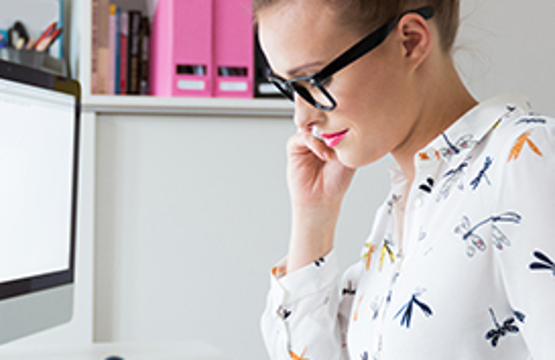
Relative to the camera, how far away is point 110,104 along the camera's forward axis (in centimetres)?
207

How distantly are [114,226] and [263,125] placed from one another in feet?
1.50

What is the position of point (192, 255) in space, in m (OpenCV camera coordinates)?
(-0.22, 0.19, 2.16)

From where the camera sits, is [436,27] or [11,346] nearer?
[436,27]

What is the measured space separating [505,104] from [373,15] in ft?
0.61

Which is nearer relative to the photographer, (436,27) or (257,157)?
(436,27)

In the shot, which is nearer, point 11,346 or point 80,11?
point 11,346

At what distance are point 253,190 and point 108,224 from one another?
0.37 m

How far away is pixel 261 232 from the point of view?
220 cm

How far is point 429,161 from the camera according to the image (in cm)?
106

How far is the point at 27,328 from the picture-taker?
48.9 inches

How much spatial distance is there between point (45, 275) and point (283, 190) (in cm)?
99

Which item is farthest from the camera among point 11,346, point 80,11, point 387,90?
point 80,11

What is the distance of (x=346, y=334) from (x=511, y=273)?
1.52ft

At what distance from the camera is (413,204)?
1.10 metres

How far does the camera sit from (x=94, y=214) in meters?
2.09

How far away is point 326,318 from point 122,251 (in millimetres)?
965

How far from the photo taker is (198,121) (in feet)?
7.09

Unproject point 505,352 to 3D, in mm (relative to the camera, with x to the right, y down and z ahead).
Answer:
(227, 173, 902)

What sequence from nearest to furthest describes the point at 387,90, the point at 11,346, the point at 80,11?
the point at 387,90 → the point at 11,346 → the point at 80,11

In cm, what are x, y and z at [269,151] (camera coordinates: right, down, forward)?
(-2, -7, 221)

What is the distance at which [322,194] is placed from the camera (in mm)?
1323

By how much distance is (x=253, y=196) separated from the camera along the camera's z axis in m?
2.20
